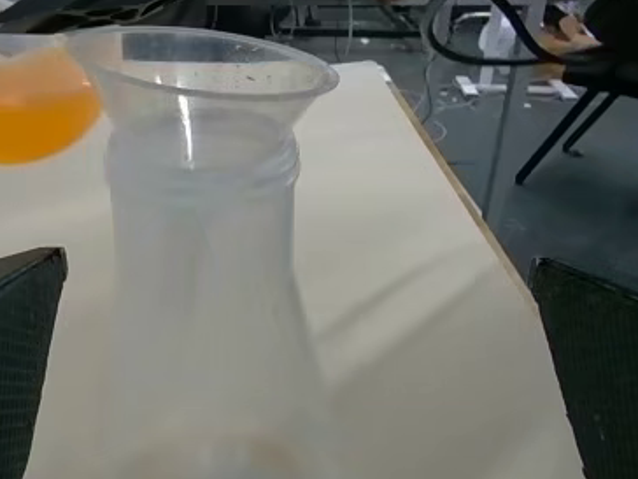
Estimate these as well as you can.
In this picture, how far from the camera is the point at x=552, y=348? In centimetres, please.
Its depth is about 10.0 centimetres.
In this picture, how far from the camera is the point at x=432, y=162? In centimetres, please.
Its depth is about 48.9 centimetres.
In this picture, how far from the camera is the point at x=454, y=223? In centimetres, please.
Its depth is about 41.0 centimetres.
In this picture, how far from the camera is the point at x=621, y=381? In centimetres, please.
Its depth is about 8.1 centimetres.
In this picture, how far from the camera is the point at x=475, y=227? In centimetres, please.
Its depth is about 40.8 centimetres.
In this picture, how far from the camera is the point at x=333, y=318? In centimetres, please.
Its depth is about 31.7 centimetres.
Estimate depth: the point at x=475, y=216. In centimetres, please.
Somewhere near 42.6 centimetres.
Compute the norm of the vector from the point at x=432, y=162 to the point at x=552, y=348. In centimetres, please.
About 39.8 centimetres, straight-line.
